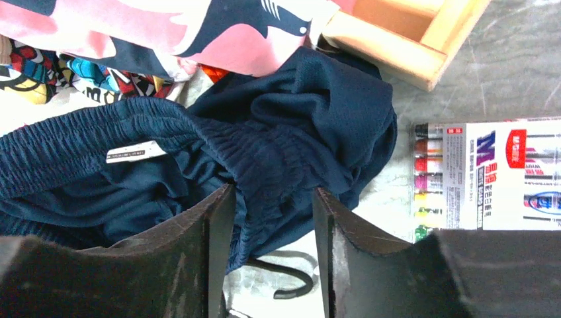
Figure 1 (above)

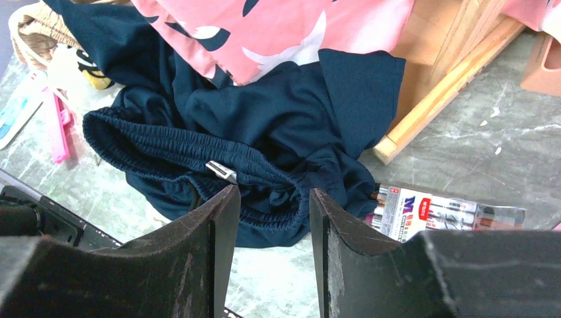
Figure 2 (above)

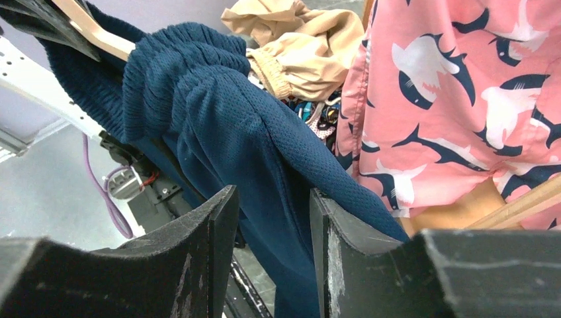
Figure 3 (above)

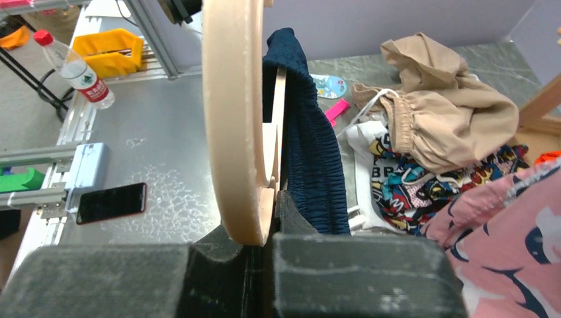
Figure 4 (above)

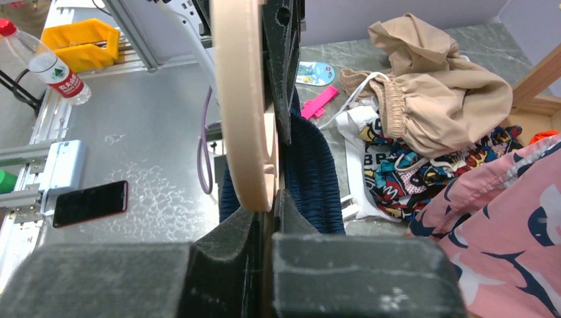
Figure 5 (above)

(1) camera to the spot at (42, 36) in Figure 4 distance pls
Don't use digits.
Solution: sixty-one centimetres
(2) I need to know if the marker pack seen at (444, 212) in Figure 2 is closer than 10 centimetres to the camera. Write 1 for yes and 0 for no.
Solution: 0
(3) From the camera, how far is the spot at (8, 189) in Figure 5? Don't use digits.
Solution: sixty-five centimetres
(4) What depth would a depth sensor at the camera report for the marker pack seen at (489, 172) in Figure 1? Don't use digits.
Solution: seventeen centimetres
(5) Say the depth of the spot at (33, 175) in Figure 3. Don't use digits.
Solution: sixty-five centimetres
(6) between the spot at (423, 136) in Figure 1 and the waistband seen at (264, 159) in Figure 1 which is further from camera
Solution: the spot at (423, 136) in Figure 1
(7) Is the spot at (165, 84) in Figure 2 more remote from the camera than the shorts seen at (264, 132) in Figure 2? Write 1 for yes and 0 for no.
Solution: 1
